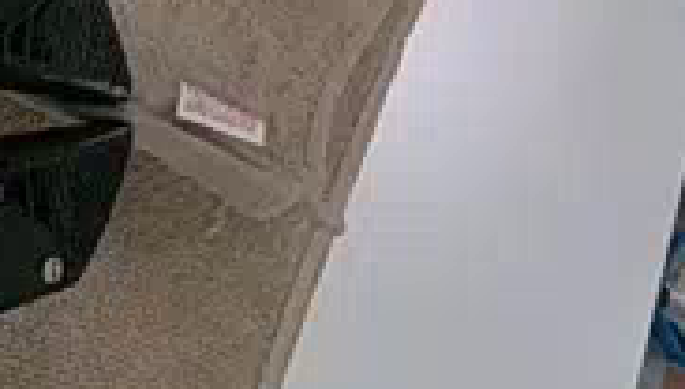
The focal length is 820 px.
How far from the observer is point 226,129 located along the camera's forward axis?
259mm

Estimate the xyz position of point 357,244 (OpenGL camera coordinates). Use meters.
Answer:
(0.007, -0.019, -0.326)

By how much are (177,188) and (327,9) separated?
85mm

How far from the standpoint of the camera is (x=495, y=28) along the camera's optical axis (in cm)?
37.9

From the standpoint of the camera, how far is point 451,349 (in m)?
0.363

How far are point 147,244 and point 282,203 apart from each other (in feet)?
0.148

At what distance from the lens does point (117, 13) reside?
9.74 inches

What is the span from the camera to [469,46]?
0.367 meters

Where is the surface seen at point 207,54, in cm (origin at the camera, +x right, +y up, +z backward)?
(-4.3, 4.6, -26.5)

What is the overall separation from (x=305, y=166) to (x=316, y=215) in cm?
1.9

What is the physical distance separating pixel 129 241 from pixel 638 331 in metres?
0.318

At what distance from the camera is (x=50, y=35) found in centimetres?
17.3

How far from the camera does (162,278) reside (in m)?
0.266

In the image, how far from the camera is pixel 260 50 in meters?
0.278

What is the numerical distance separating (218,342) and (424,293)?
0.105m

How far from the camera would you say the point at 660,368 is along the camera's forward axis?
2.068m

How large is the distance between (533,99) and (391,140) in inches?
3.98

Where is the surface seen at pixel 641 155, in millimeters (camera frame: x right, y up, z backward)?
(176, 23, -465)
